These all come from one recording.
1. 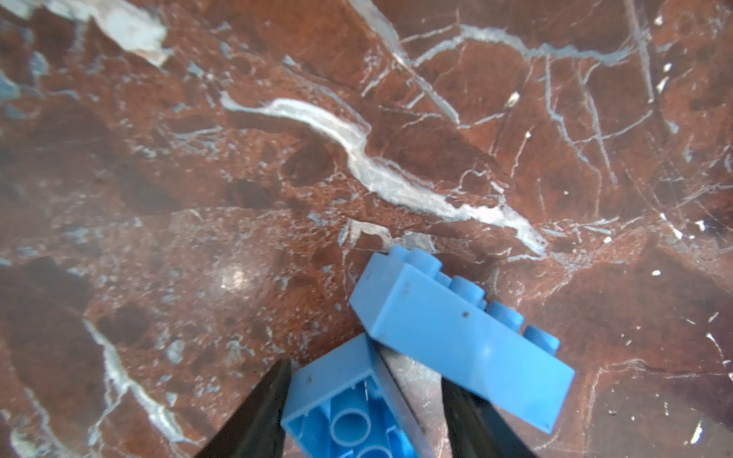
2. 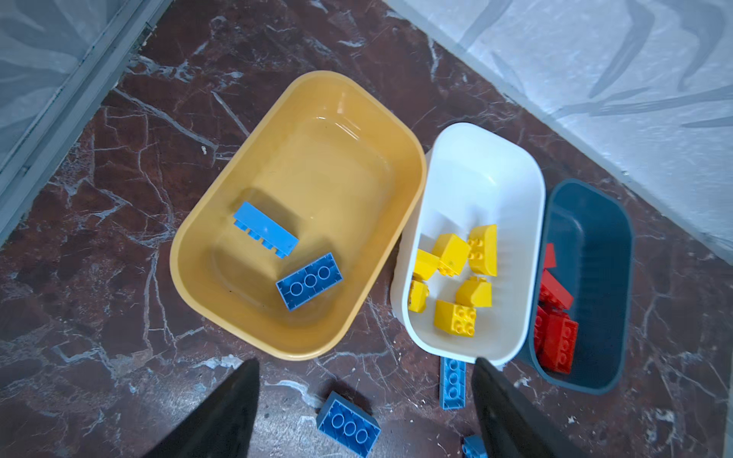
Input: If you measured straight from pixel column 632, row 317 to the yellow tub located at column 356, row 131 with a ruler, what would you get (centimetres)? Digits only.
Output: 56
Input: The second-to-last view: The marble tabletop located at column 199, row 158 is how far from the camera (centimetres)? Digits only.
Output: 8
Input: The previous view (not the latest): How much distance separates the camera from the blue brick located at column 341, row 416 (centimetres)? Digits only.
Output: 8
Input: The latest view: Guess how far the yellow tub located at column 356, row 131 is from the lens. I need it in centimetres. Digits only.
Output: 32
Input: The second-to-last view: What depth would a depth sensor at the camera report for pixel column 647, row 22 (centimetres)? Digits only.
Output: 9
